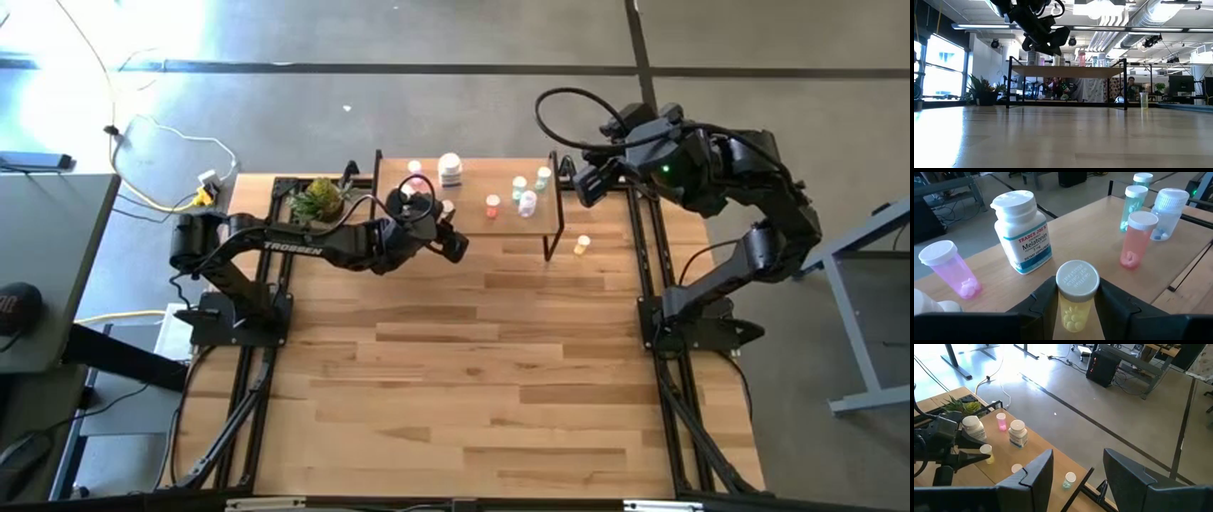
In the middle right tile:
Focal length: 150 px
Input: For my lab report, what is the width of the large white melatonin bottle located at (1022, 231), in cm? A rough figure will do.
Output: 5 centimetres.
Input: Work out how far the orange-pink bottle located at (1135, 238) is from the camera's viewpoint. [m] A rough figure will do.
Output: 0.15 metres.
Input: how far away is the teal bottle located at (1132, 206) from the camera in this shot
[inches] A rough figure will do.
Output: 8 inches.
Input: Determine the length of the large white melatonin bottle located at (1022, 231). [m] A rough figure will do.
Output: 0.09 metres.
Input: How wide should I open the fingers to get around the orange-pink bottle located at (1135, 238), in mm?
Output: 24 millimetres.
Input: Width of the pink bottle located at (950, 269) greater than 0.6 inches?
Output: Yes.
